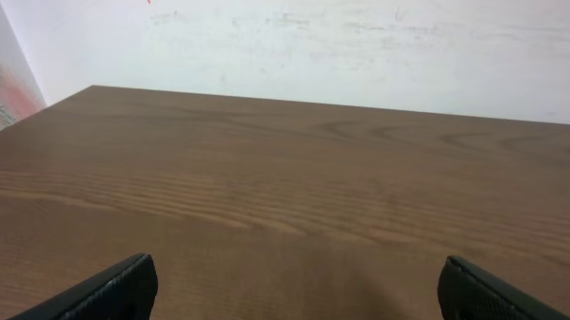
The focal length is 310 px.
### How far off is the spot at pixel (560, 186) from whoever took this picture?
398mm

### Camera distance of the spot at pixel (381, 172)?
423mm

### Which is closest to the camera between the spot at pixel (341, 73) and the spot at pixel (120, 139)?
the spot at pixel (120, 139)

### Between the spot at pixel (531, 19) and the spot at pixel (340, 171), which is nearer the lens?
the spot at pixel (340, 171)

